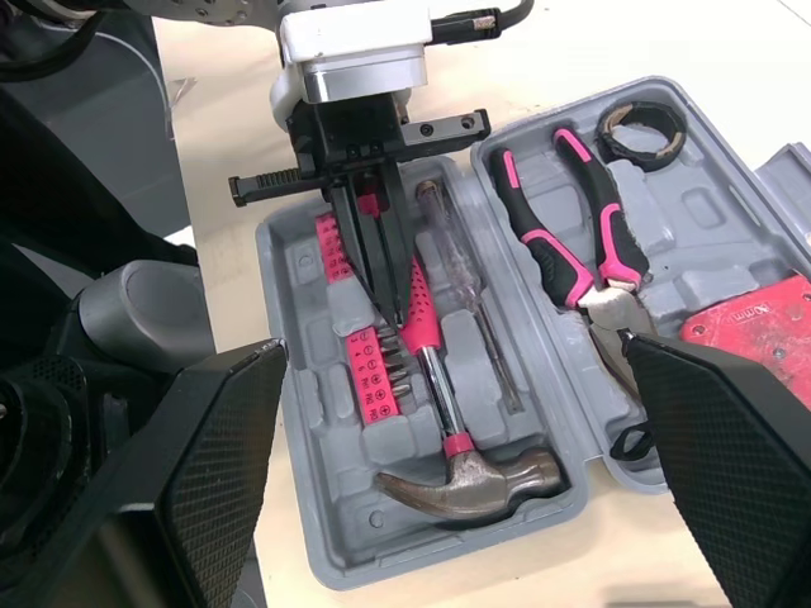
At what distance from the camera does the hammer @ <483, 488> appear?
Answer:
8.2 in
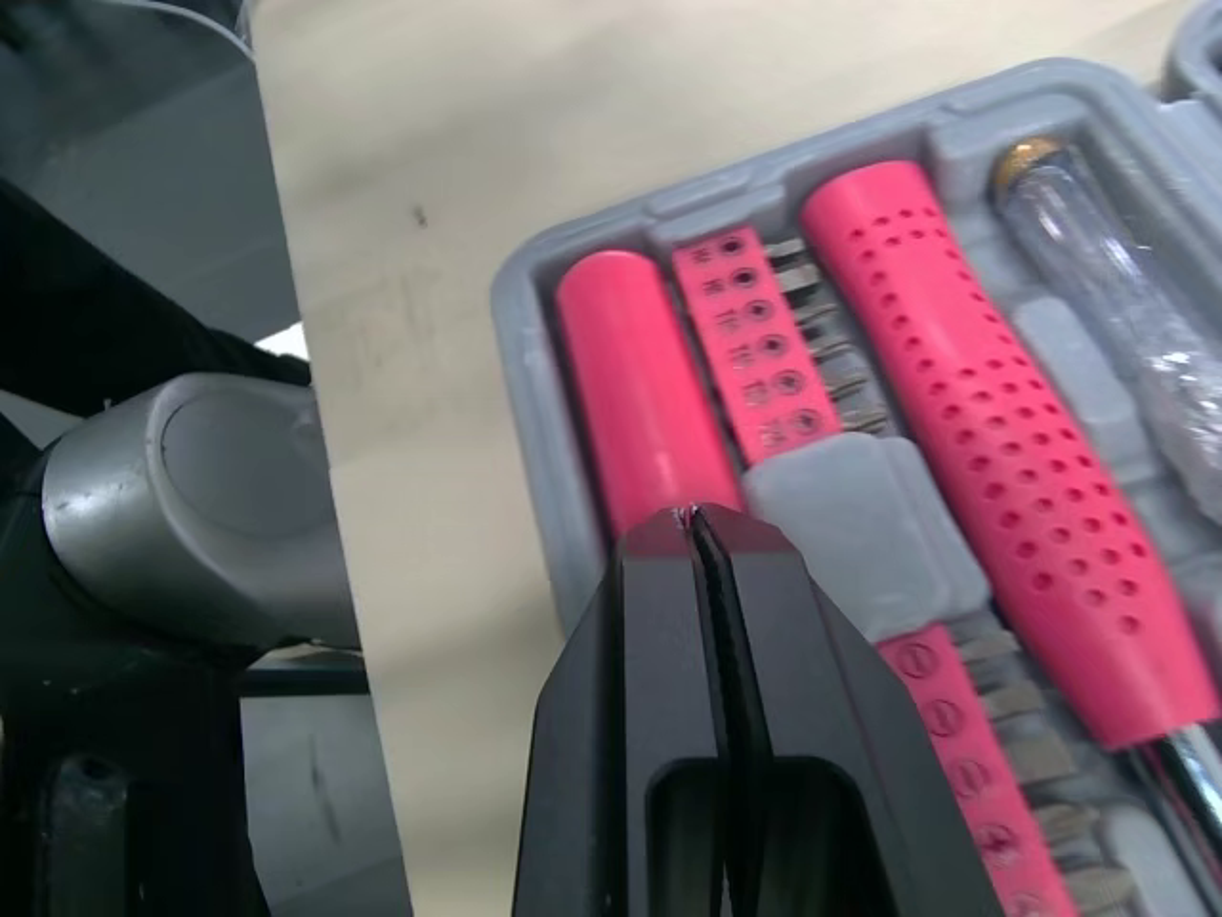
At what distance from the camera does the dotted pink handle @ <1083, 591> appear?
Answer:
3.9 in
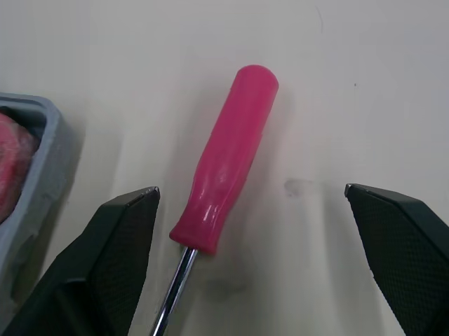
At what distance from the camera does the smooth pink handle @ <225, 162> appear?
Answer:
4.4 in
